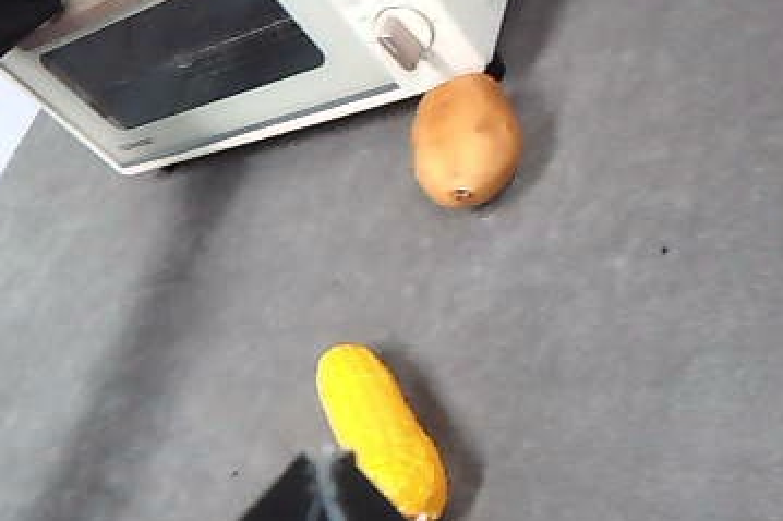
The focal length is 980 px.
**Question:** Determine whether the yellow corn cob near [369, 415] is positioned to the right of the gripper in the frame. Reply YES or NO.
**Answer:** YES

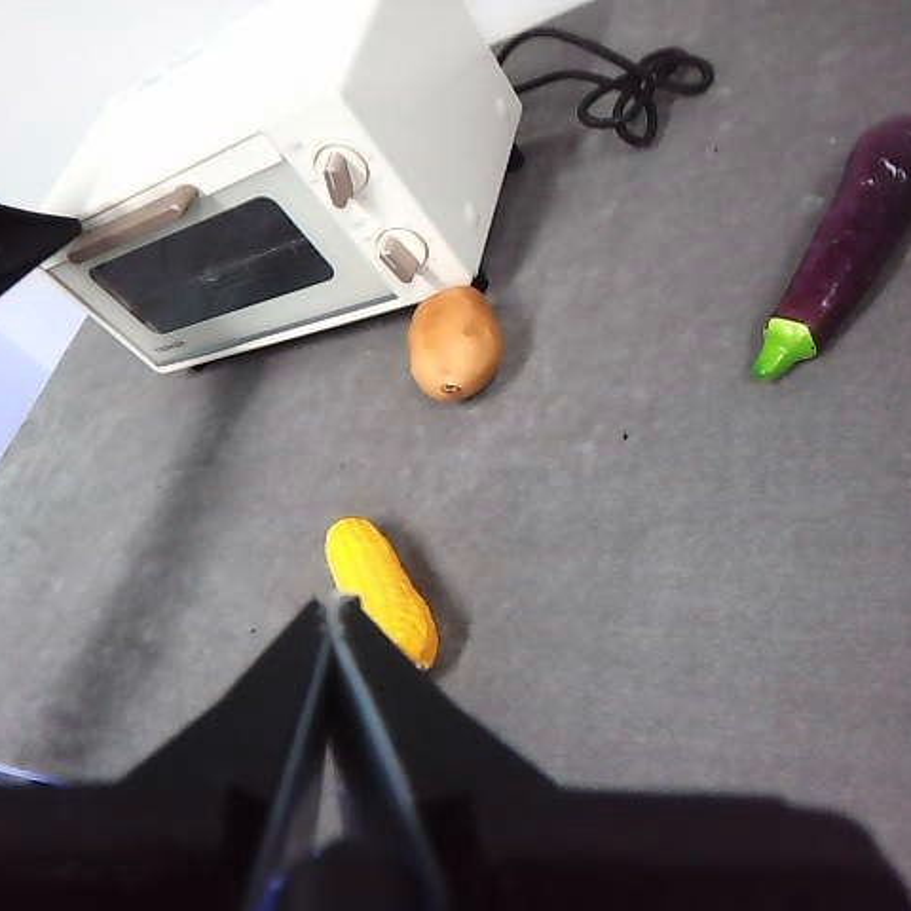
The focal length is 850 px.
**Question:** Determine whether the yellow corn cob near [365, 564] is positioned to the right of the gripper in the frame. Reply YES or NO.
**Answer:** YES

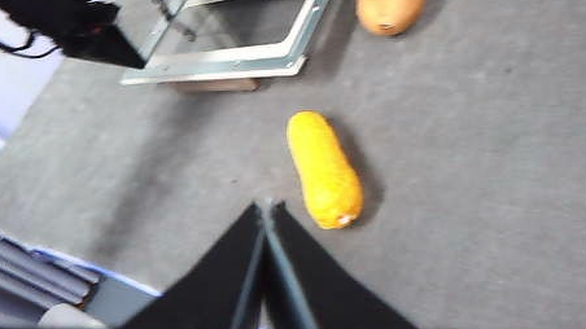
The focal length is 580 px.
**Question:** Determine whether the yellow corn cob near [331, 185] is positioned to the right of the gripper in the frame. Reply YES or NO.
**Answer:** YES

